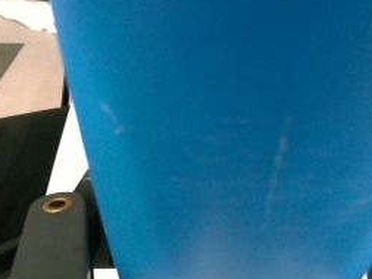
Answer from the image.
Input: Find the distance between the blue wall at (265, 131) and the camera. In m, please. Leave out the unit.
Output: 0.043
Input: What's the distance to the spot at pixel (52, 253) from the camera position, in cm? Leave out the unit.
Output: 6.3
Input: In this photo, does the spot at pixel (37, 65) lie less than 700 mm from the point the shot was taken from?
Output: no
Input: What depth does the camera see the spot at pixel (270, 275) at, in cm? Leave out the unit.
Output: 6.4
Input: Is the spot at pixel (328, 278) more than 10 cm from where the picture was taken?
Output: no
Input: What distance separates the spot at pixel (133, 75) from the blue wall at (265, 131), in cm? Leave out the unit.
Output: 1.9
